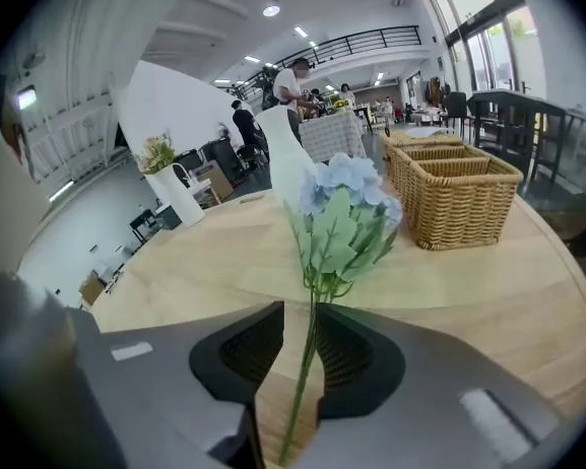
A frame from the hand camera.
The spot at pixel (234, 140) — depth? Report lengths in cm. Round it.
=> 354 cm
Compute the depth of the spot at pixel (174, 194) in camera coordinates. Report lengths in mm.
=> 483 mm
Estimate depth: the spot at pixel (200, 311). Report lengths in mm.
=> 217 mm
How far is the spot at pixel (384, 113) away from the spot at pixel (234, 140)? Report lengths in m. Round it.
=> 3.76 m
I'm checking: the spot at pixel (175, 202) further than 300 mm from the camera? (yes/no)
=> yes
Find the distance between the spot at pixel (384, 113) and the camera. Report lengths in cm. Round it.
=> 253 cm
